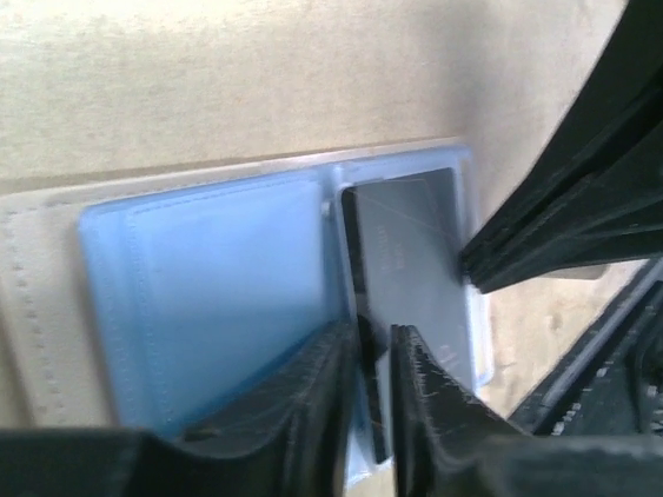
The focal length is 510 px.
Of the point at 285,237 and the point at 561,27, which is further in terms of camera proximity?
the point at 561,27

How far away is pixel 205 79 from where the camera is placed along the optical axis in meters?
0.124

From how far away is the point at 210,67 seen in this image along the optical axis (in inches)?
4.90

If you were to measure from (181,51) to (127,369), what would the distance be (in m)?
0.070

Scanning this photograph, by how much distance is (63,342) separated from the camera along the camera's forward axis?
107mm

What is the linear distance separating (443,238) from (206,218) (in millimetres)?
85

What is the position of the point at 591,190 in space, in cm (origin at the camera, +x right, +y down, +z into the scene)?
(7.0, -1.6, 12.9)

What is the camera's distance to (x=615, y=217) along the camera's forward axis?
0.426 feet

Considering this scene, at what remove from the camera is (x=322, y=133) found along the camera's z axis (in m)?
0.148

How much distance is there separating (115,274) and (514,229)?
0.111 metres

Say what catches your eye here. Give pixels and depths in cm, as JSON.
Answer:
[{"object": "dark card", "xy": [411, 260], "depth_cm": 16.1}]

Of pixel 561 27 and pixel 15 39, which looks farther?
pixel 561 27

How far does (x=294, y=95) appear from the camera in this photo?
14.1 cm

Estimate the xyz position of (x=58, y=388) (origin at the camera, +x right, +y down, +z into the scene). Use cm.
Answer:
(-5.3, 2.7, 10.7)

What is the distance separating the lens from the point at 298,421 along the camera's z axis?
0.079 meters

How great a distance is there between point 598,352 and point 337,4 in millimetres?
290

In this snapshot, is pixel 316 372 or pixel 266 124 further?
pixel 266 124

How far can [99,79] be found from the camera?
0.109 meters
